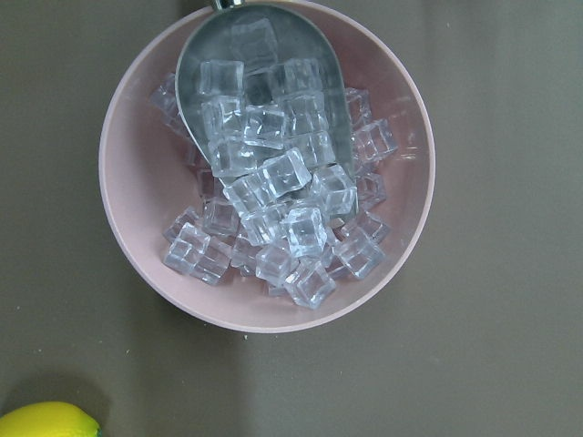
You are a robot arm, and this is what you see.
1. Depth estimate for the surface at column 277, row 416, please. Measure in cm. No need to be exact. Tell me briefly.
35 cm or so.
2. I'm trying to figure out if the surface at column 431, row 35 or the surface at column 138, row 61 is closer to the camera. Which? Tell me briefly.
The surface at column 138, row 61.
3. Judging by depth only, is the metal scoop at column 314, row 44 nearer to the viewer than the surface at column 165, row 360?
yep
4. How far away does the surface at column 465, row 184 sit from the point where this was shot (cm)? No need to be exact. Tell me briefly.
35 cm.
